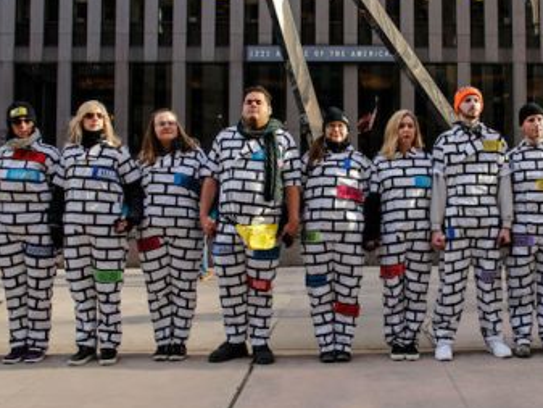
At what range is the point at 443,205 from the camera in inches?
253

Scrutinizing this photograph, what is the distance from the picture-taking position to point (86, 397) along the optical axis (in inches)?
215

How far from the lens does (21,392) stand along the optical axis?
18.7ft

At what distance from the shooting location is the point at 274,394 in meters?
5.36

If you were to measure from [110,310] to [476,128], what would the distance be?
3.32 metres

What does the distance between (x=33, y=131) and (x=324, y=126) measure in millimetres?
2397

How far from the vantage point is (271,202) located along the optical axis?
6.34 meters

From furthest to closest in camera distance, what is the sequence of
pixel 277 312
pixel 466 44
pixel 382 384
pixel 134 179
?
pixel 466 44 > pixel 277 312 > pixel 134 179 > pixel 382 384

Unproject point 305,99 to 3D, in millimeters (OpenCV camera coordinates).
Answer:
(511, -1572, 11823)

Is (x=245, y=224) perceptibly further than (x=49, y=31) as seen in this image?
No

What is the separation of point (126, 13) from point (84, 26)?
2188 mm

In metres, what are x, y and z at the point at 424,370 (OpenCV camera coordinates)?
(1.17, 1.27, 6.01)

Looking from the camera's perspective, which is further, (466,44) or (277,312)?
(466,44)

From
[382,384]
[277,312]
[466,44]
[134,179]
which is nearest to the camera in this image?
[382,384]

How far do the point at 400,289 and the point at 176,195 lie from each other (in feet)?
6.52

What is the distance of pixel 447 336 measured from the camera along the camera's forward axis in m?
6.46

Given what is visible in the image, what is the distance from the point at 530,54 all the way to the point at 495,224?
113ft

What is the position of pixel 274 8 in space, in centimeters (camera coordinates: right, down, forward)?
(5, -296, 1196)

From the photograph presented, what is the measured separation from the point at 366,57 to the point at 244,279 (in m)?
33.6

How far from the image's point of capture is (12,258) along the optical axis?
6.75 meters

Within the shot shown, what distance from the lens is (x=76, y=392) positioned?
18.4 feet

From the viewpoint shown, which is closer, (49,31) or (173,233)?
(173,233)

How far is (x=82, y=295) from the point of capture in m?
6.68
